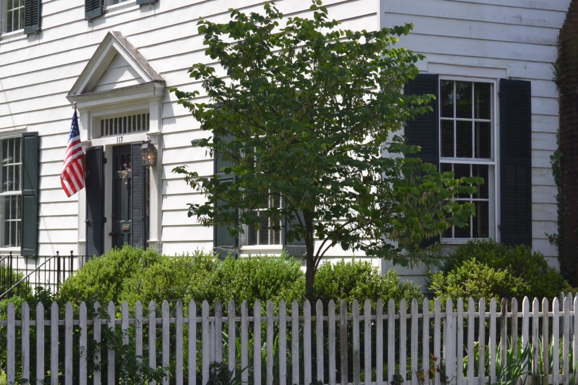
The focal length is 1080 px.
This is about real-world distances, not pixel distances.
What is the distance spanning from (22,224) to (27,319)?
416 inches

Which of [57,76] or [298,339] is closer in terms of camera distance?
[298,339]

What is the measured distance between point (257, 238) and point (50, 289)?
18.0 feet

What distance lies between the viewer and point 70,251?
18.4 meters

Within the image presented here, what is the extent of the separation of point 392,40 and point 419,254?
87.2 inches

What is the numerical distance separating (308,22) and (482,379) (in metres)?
3.96

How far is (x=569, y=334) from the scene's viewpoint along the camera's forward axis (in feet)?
37.6

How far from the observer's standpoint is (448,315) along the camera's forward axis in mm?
10832

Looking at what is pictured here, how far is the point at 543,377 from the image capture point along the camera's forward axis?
436 inches

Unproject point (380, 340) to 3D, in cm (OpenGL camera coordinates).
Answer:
(88, -142, -1041)

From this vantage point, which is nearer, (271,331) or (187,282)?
(271,331)

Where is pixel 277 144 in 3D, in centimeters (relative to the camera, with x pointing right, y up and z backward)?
(-11, 45, -1017)

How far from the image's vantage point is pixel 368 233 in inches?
427

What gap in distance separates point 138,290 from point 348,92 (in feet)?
16.7

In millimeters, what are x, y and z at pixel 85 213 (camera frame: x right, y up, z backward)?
(-3448, -348, -18295)

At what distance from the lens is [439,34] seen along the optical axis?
13.4 metres

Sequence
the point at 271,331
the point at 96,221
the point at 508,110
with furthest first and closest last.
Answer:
the point at 96,221, the point at 508,110, the point at 271,331

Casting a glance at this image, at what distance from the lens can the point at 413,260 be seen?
1117 centimetres

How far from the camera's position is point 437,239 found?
43.4 ft

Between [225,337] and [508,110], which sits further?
[508,110]

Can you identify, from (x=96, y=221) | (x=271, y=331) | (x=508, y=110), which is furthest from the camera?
(x=96, y=221)

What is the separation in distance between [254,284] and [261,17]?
3775mm

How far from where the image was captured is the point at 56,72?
19286 millimetres
